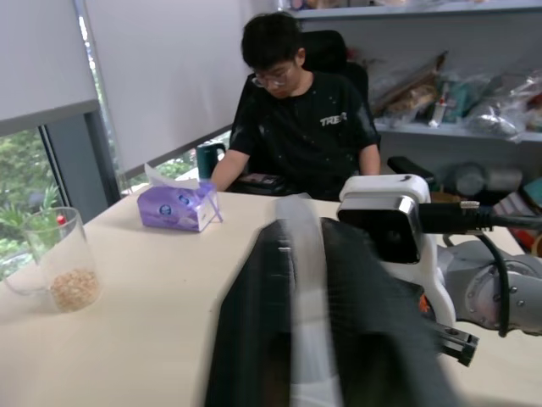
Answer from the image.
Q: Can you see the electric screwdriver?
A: no
